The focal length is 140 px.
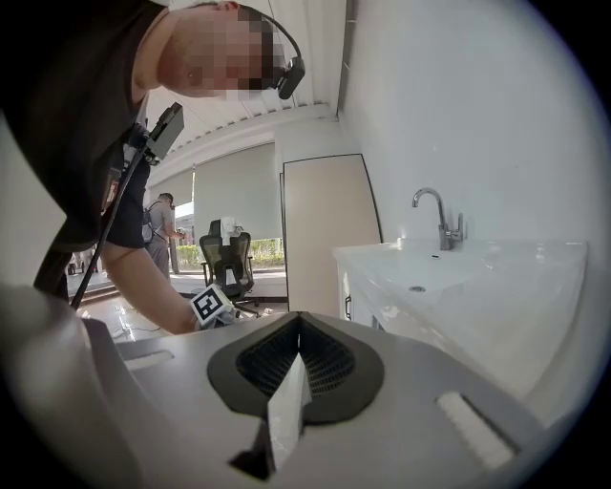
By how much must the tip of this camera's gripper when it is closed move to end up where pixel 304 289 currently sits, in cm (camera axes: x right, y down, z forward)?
(1.4, 40.6, 119.5)

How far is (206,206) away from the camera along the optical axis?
7.688 feet

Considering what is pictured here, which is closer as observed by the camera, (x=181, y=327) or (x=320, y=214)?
(x=181, y=327)

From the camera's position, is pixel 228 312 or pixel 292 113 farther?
pixel 292 113

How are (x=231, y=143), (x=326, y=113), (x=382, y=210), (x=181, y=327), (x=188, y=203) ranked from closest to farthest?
(x=181, y=327)
(x=382, y=210)
(x=326, y=113)
(x=231, y=143)
(x=188, y=203)

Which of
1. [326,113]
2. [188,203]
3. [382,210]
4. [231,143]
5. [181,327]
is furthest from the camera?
[188,203]

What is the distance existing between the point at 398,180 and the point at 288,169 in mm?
1157

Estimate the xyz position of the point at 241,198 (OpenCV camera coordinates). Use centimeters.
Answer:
(-104.9, -71.6, 227.5)

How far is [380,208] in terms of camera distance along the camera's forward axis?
1.250 meters

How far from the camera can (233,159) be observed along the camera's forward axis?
2.287 metres

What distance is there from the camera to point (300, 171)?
1.533 m

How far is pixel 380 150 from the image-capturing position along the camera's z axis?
3.376ft

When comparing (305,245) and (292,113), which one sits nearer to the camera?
(305,245)

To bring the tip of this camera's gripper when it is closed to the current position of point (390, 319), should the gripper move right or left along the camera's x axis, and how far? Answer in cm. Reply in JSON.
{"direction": "right", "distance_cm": 18.8}

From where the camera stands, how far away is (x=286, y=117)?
1.880 metres

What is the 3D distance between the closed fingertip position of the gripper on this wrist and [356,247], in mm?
922

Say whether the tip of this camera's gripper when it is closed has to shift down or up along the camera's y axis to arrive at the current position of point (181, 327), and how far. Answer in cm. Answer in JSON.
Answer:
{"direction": "down", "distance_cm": 10.7}

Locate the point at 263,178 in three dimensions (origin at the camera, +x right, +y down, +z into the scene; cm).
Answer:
(-65.0, -103.4, 223.7)

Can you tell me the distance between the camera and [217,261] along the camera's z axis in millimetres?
1393

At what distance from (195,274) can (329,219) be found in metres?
2.722

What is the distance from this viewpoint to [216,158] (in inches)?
91.29

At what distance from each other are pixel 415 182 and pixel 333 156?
1090 mm

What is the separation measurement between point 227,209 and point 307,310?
6.800ft

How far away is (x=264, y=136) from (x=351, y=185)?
1.777m

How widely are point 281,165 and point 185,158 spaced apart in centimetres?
213.2

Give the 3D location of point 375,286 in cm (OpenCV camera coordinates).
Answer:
(18.8, 11.8, 34.2)

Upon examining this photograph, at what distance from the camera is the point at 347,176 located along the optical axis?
4.702 ft
